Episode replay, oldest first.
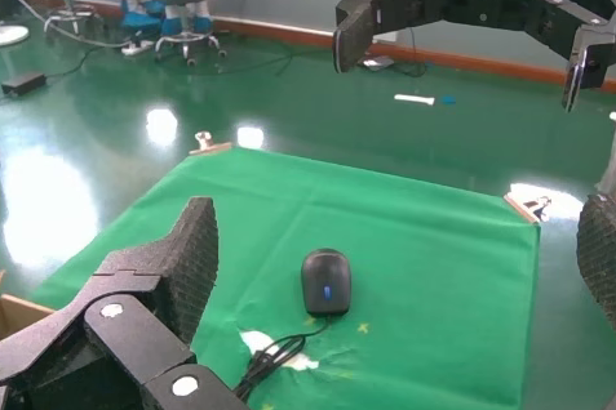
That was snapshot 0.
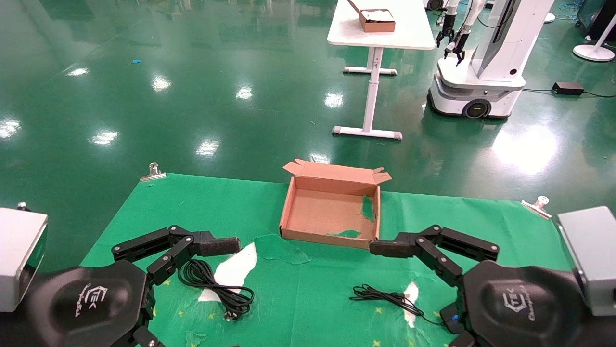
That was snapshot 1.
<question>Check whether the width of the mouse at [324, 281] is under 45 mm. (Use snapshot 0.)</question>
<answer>No</answer>
